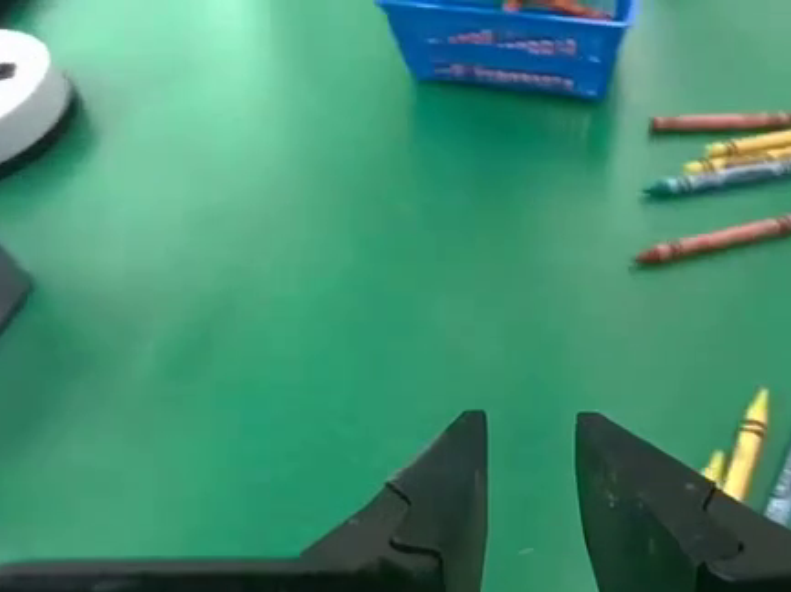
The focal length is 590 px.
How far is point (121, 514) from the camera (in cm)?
23.7
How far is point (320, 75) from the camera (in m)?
0.396
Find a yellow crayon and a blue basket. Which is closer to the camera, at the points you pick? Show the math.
Yellow crayon: at (744, 455), depth ~ 23.4 cm
Blue basket: at (534, 52), depth ~ 34.8 cm
Comparison: 23.4 < 34.8
Answer: yellow crayon
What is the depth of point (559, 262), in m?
0.301
